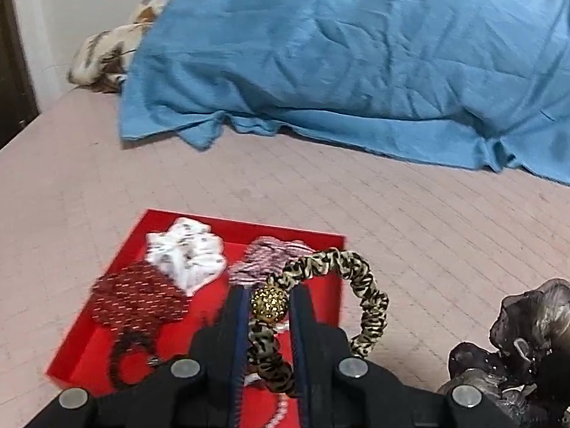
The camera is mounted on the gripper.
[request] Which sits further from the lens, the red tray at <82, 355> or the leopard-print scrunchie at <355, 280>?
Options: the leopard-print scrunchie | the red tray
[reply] the red tray
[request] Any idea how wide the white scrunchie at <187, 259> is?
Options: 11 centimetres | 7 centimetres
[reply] 7 centimetres
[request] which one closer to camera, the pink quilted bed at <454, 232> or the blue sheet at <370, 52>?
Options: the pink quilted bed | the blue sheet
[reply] the pink quilted bed
